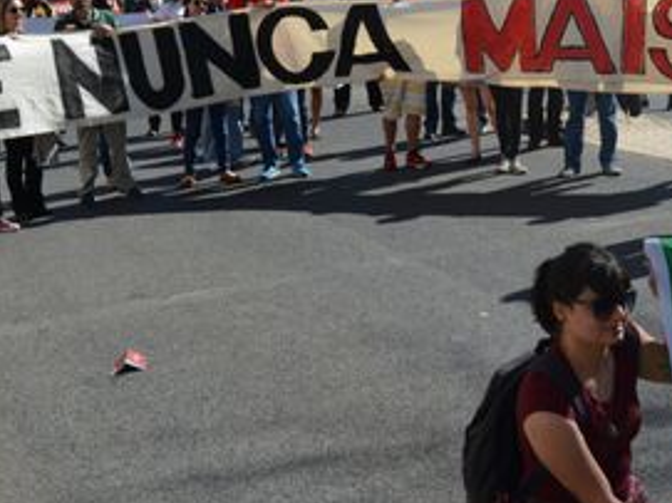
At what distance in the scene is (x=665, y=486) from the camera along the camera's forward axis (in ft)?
16.5

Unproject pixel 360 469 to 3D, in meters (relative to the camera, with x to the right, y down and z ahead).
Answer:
(0.10, 0.86, 5.44)

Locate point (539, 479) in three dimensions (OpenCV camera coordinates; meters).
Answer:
(0.55, 0.62, 3.70)

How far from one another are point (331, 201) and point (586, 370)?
756 cm

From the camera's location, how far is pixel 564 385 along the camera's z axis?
355cm

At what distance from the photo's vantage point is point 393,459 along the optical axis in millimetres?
5526

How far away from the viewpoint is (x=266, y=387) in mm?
6544

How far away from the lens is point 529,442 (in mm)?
3605

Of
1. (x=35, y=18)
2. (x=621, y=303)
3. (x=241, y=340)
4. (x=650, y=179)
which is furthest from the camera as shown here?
(x=35, y=18)

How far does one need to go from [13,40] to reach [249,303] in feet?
12.7

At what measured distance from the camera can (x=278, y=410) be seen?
20.4 ft

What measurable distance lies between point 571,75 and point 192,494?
7.05 meters

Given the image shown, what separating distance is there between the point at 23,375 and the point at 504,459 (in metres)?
3.91

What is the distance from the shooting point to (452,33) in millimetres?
12030

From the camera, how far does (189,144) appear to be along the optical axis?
486 inches

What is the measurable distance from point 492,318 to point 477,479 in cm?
374

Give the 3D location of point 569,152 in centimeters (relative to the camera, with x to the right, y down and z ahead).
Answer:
(195, -83, 1135)

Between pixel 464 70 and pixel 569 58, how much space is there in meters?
0.98

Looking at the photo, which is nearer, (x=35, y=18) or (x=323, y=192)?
(x=323, y=192)

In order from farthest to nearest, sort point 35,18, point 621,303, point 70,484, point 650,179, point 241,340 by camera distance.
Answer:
point 35,18
point 650,179
point 241,340
point 70,484
point 621,303

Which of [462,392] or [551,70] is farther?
[551,70]

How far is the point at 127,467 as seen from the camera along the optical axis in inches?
222

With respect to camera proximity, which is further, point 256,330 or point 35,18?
point 35,18
